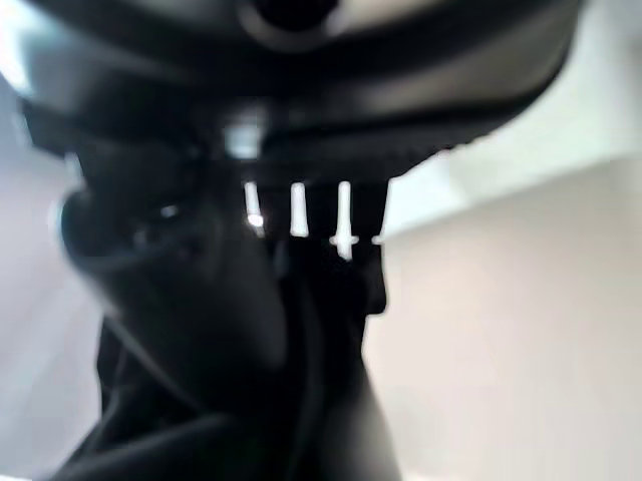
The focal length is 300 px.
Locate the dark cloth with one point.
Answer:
(300, 382)

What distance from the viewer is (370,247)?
0.437ft

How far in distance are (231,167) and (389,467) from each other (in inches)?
4.70

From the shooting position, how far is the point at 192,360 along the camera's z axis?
6.8cm

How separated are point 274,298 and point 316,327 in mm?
17

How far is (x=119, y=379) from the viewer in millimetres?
72

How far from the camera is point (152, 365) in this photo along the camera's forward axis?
67 mm

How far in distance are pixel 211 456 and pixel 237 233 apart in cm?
4.8

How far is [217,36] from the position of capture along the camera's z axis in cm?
5.3

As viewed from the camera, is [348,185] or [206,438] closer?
[206,438]

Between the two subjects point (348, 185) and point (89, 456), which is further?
point (348, 185)

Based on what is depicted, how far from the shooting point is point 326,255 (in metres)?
0.111

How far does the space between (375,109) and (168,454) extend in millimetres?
85

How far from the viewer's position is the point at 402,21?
2.11 inches

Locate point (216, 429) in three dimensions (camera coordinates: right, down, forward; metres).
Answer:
(-0.024, 0.041, 0.069)

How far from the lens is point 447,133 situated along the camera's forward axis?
0.233 ft

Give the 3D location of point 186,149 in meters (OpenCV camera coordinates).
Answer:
(-0.027, -0.021, 0.062)
